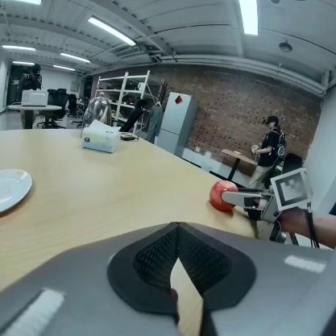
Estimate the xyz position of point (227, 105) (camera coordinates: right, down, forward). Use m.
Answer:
(1.310, -1.401, 2.332)

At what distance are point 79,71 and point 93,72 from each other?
816 millimetres

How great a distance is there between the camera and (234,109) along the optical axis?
226.2 cm

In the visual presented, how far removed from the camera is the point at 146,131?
3.348 metres

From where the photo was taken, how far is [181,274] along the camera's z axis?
13.8 cm

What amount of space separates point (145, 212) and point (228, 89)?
304.4cm

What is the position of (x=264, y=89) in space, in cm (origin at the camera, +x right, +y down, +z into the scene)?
(197.2, -163.3, 182.5)

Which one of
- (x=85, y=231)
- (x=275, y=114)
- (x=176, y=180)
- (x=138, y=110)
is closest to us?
(x=85, y=231)

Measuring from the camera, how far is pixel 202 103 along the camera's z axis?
8.644 feet

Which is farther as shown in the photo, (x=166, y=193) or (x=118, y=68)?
(x=118, y=68)

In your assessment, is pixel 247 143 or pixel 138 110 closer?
pixel 138 110

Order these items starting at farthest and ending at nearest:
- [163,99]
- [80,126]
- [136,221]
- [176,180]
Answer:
[80,126]
[163,99]
[176,180]
[136,221]

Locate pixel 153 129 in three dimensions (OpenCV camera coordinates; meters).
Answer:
(-0.352, -0.924, 2.826)

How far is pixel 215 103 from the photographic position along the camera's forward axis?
2470 millimetres

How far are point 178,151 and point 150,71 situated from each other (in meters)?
2.814

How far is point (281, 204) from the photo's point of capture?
0.168 meters

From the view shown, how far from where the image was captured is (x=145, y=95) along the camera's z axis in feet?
9.936

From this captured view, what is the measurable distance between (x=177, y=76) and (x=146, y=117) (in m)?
1.443

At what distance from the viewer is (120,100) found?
3268 millimetres

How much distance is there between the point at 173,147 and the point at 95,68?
19.231 feet

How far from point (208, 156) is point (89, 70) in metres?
6.777

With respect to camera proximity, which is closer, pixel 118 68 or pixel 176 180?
pixel 176 180

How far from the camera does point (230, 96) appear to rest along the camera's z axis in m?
2.253
